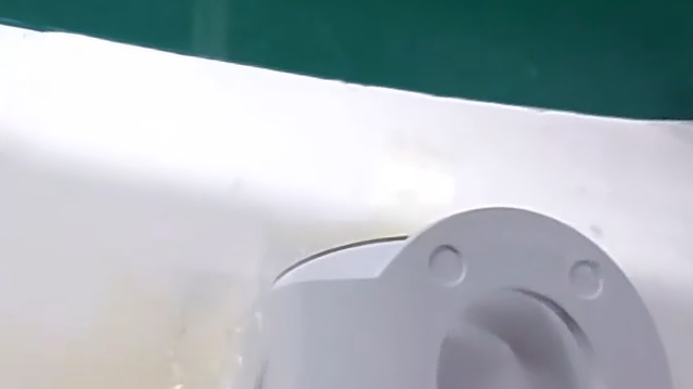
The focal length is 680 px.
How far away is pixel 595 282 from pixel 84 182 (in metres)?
0.294

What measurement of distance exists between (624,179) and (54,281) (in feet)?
1.076

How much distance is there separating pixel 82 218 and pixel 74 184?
0.026m

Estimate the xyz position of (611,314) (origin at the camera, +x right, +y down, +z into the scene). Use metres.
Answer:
(0.074, 0.033, 0.201)

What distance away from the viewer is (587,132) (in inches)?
17.58

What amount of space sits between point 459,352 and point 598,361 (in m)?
0.038

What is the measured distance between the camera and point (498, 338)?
20.1 centimetres

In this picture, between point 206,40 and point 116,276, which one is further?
point 206,40

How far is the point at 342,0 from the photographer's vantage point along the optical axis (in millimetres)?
822

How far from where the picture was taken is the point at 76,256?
0.360 meters

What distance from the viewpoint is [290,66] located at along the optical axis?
0.872 m

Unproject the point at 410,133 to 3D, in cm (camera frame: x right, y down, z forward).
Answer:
(4.0, -4.0, 43.4)

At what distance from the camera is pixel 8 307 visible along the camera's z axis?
1.102 feet

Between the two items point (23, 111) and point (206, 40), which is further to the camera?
point (206, 40)

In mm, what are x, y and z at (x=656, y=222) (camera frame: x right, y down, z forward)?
(175, 14, 400)

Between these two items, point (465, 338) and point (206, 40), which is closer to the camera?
point (465, 338)

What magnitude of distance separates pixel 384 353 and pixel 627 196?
0.924 ft

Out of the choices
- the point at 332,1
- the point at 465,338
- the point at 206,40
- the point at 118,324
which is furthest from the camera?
the point at 206,40

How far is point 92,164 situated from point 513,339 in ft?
0.939

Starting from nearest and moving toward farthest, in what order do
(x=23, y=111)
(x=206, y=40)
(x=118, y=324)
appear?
(x=118, y=324), (x=23, y=111), (x=206, y=40)

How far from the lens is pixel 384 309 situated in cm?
18.3

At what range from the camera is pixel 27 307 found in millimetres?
337

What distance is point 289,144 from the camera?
423mm
